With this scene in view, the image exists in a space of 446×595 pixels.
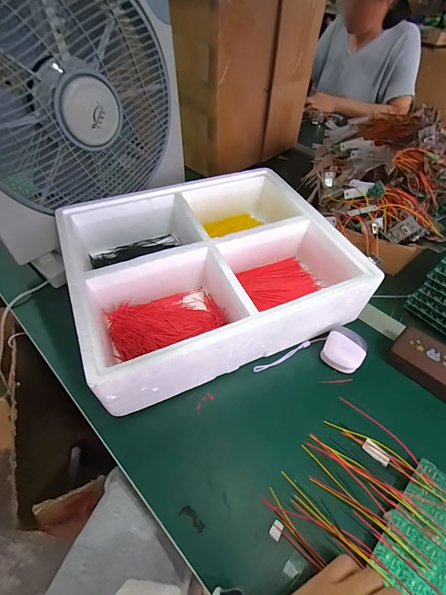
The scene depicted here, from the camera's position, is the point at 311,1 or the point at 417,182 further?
the point at 311,1

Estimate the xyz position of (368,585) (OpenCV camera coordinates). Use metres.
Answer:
(0.124, 0.245, 0.252)

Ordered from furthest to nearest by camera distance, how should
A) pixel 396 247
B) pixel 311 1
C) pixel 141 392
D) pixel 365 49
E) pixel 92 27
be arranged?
1. pixel 365 49
2. pixel 311 1
3. pixel 396 247
4. pixel 92 27
5. pixel 141 392

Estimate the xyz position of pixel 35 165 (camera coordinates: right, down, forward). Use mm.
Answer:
(-261, -183, 411)

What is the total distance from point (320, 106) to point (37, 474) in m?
1.346

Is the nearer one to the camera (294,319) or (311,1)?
(294,319)

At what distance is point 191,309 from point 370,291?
261mm

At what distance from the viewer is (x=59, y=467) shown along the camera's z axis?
74.0 centimetres

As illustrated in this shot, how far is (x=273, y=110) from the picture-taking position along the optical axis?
0.730 meters

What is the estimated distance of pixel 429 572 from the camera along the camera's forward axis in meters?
0.284

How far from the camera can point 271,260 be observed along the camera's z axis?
521 mm

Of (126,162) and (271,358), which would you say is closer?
(271,358)

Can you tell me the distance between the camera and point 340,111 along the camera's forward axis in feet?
3.415

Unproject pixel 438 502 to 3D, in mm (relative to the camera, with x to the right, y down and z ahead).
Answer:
(233, 221, 320)

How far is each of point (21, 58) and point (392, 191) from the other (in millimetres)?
567

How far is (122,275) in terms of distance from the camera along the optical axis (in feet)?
1.314

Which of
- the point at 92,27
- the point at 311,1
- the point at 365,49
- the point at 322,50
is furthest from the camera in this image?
the point at 322,50

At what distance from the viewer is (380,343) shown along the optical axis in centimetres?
45.3

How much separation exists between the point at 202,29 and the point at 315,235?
0.462 m

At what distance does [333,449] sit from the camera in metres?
0.353

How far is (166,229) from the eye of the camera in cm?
55.6

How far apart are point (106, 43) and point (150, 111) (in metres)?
0.100

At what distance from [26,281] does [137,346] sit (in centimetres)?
28.9
